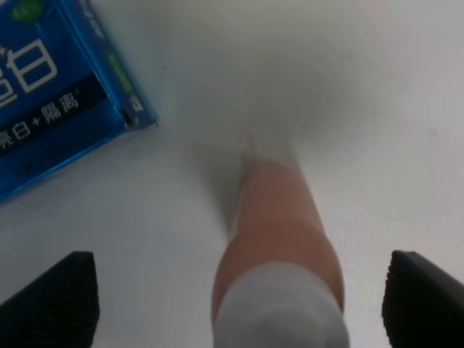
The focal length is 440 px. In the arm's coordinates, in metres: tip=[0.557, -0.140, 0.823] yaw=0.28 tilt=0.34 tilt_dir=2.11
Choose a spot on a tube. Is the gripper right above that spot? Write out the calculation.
Tube: at (279, 239)
Going straight down, the gripper lands at: (242, 284)
Error right in the picture ~ 0.009 m
Error up in the picture ~ 0.016 m
Picture right, in the arm's axes = (cos(yaw), sin(yaw)) = (cos(0.28), sin(0.28)) = (0.961, 0.276)
Picture up, in the arm's axes = (-sin(yaw), cos(yaw)) = (-0.276, 0.961)
Move = error right * picture right + error up * picture up = 0.009 * (0.961, 0.276) + 0.016 * (-0.276, 0.961) = (0.004, 0.018) m
New position = tip + move = (0.557, -0.140) + (0.004, 0.018) = (0.561, -0.122) m
Distance to move = sqrt(0.004**2 + 0.018**2) = 0.018 m
Lined up (within 0.02 m)? 0.018 < 0.02, so yes
